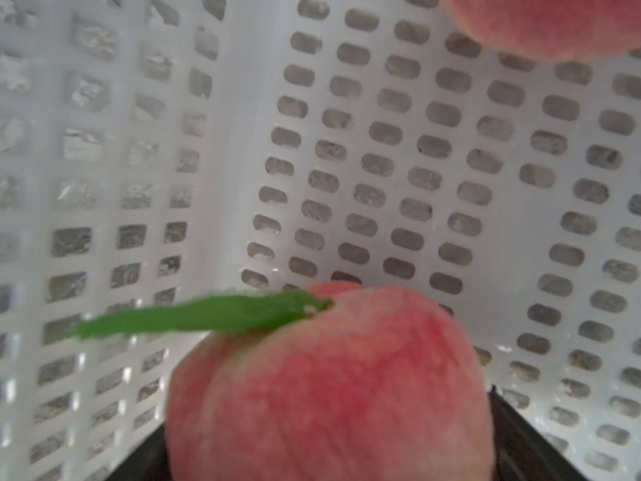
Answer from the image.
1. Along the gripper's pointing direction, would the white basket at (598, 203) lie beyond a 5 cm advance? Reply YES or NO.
NO
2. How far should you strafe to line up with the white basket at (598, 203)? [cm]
Right: 7.8 cm
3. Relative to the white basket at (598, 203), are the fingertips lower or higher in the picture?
Lower
